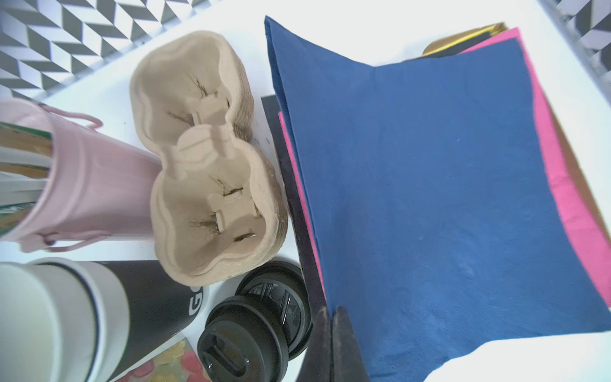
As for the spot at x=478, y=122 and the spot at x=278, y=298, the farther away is the spot at x=278, y=298.
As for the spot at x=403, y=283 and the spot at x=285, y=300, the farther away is the spot at x=285, y=300.
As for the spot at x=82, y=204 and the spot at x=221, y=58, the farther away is the spot at x=221, y=58.
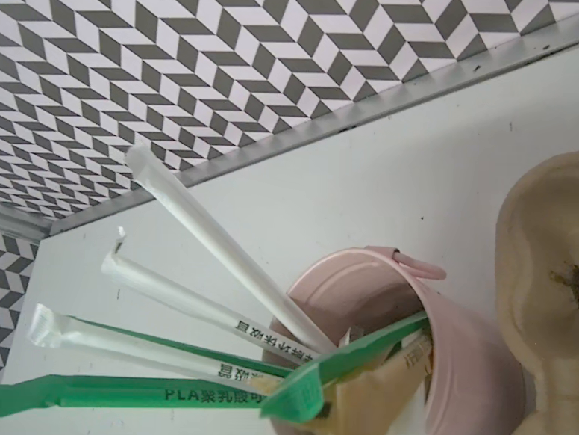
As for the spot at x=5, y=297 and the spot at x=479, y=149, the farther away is the spot at x=5, y=297.
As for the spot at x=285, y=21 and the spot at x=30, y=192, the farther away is the spot at x=30, y=192.
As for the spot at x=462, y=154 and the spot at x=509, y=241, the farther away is the spot at x=462, y=154.
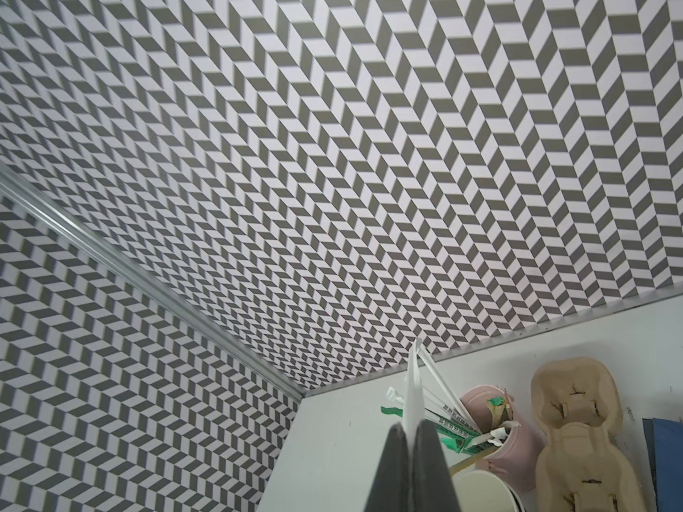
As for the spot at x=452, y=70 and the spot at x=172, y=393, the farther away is the spot at x=172, y=393.
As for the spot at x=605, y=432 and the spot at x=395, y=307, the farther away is the spot at x=395, y=307.
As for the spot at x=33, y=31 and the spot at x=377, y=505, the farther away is the spot at x=33, y=31.
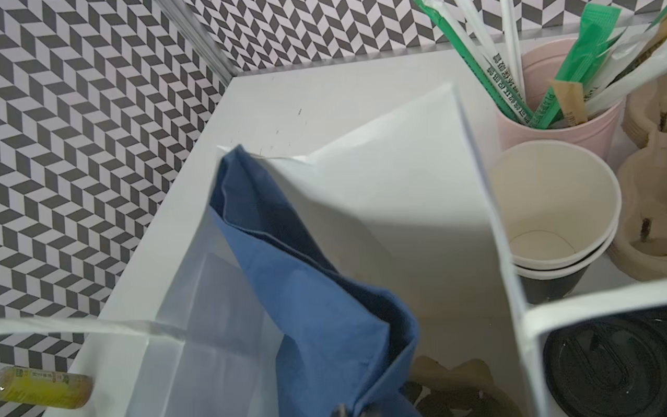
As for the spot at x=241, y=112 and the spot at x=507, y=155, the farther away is the spot at x=241, y=112.
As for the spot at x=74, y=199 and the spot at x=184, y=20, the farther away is the spot at x=184, y=20.
